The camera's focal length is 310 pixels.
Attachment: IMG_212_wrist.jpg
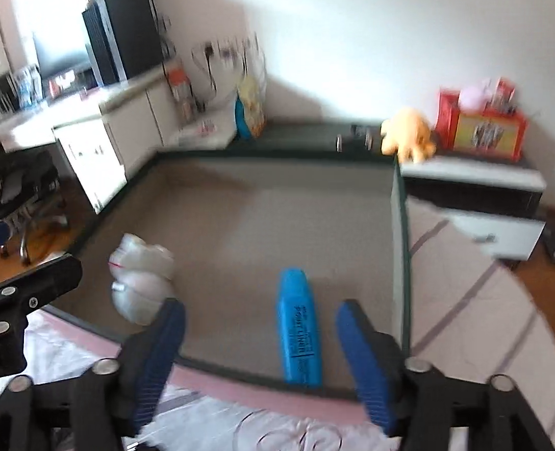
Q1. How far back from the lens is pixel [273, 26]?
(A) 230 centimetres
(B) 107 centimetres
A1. (B)

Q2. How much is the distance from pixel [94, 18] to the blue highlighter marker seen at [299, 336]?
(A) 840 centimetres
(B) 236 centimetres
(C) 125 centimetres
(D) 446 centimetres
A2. (C)

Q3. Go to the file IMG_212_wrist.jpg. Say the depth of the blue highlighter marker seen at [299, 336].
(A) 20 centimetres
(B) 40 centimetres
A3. (A)

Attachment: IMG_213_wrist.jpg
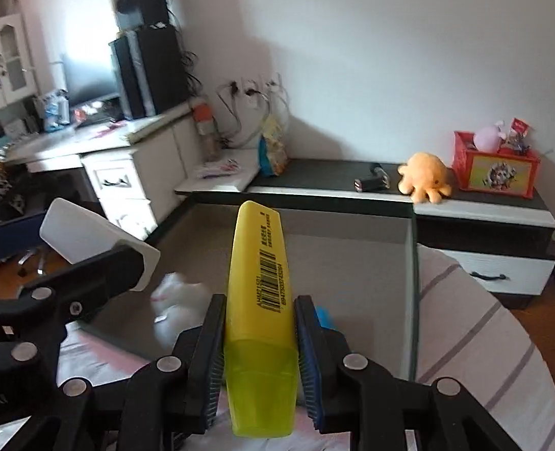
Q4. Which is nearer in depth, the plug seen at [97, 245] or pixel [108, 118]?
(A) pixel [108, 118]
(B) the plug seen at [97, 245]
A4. (B)

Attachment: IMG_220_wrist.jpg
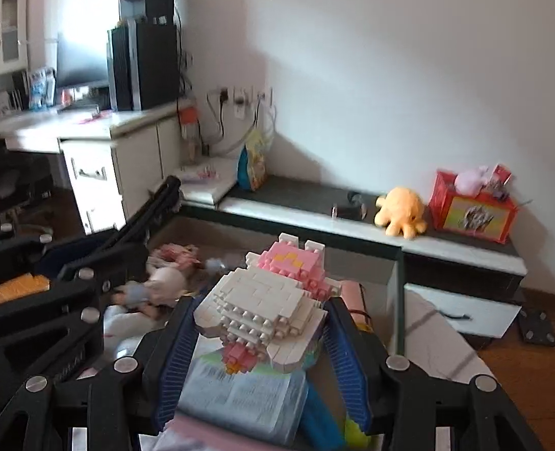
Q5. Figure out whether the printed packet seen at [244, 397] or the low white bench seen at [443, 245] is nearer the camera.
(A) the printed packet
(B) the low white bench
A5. (A)

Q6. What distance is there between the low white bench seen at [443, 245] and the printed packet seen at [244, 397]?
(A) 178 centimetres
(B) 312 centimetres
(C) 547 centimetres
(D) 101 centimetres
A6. (D)

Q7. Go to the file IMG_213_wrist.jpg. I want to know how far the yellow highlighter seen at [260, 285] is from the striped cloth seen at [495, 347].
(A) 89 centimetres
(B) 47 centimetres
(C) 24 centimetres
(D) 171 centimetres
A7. (C)

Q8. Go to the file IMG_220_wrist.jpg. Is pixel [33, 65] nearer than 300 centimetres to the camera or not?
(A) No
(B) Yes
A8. (B)

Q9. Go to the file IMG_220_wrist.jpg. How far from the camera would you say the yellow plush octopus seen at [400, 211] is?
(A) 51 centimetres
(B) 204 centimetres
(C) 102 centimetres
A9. (C)

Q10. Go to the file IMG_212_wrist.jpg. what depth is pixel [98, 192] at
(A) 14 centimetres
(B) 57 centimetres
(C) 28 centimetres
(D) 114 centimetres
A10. (D)

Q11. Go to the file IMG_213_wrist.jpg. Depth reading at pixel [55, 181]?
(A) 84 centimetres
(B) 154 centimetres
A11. (B)

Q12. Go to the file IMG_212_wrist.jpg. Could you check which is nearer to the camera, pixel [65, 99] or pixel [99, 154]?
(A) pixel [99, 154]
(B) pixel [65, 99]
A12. (A)

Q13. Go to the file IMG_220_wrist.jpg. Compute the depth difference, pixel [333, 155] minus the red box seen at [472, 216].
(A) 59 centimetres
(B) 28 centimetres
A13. (B)

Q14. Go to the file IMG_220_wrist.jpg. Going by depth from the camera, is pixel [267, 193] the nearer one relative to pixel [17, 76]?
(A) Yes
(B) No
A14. (A)

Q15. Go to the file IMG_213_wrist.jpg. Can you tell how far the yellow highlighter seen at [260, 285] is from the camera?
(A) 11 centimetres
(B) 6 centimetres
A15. (A)

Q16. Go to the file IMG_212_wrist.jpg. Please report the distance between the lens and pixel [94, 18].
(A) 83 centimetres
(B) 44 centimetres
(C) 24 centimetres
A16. (A)

